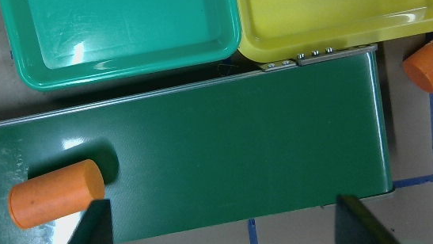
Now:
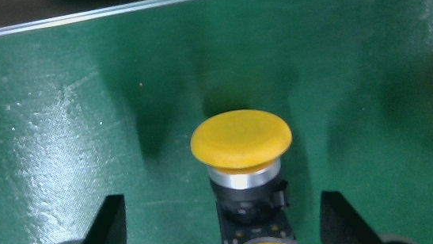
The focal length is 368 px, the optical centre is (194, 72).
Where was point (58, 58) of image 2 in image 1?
[50, 129]
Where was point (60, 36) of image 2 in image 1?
[51, 121]
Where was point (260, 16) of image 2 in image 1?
[128, 112]
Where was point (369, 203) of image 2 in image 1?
[188, 195]
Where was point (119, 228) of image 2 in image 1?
on the gripper
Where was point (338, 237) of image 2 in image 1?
on the gripper
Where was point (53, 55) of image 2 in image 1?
[48, 128]
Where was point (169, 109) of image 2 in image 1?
[94, 150]
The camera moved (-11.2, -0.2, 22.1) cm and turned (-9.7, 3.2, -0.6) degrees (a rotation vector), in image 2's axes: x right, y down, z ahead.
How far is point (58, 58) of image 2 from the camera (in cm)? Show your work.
In image 1: (50, 129)
Lens distortion: small
With the camera's turn undone = (50, 129) rotated by (9.7, -3.2, 0.6) degrees = (27, 65)
Shift in x = 27 - 58 = -31 px
Pixels from centre = 27 - 194 = -167 px
Depth = (focal length · move right - pixels from centre · move ahead) / shift = (368 · (-11.2) - (-167) · 22.1) / (-31) = (-4121.6 - (-3690.7)) / (-31) = -430.9 / (-31) = 13.9 cm
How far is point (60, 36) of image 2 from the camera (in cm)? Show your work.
In image 1: (51, 121)
Lens distortion: small
With the camera's turn undone = (51, 121) rotated by (9.7, -3.2, 0.6) degrees = (28, 57)
Shift in x = 28 - 60 = -32 px
Pixels from centre = 28 - 194 = -166 px
Depth = (focal length · move right - pixels from centre · move ahead) / shift = (368 · (-11.2) - (-166) · 22.1) / (-32) = (-4121.6 - (-3668.6)) / (-32) = -453 / (-32) = 14.2 cm
